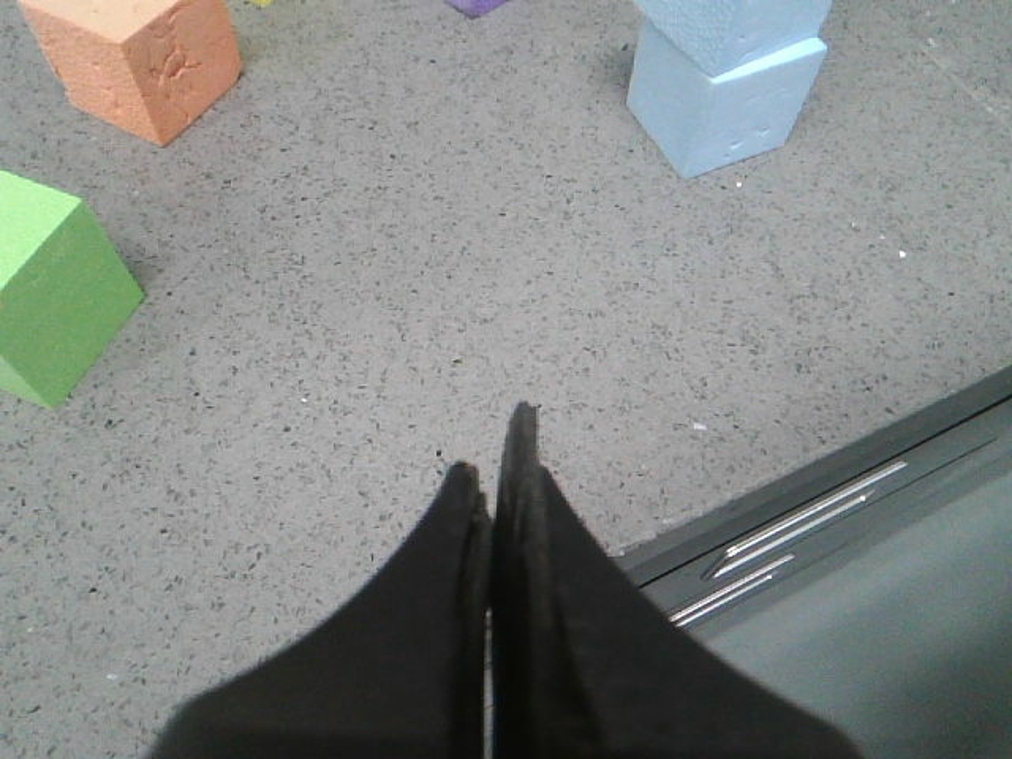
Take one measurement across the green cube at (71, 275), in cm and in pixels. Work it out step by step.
Physical size ≈ 7.9 cm
Endpoints: (71, 195), (71, 391)
Apparent size = 391 - 195 = 196 px
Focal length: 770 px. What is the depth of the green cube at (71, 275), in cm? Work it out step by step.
Distance = focal length × physical size / apparent size = 770 × 7.9 / 196 = 31.0 cm
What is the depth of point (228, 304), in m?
0.34
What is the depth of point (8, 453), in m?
0.30
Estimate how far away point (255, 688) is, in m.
0.06
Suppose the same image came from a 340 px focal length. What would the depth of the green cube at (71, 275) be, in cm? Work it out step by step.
Distance = focal length × physical size / apparent size = 340 × 7.9 / 196 = 13.7 cm
